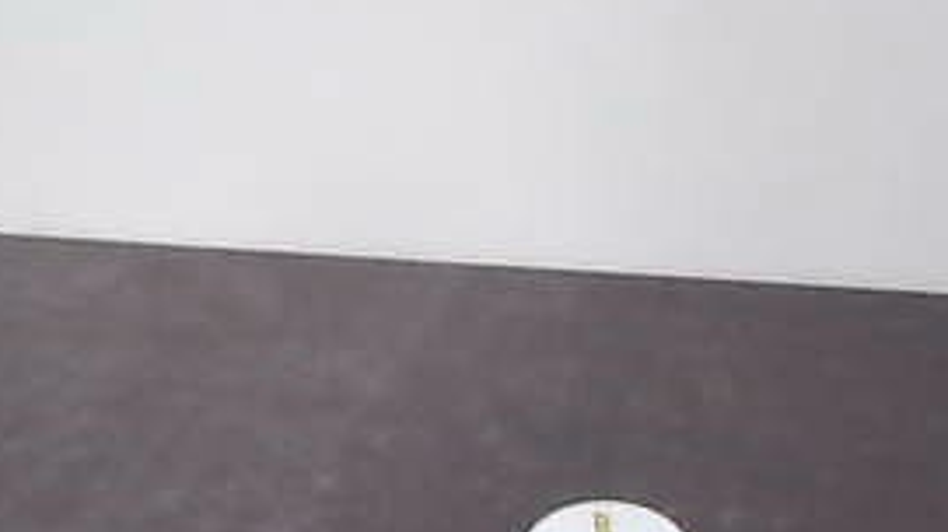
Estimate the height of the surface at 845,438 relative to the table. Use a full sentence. The surface at 845,438 is 0.000 m above the table.
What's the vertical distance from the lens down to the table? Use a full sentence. The camera is 0.387 m above the table.
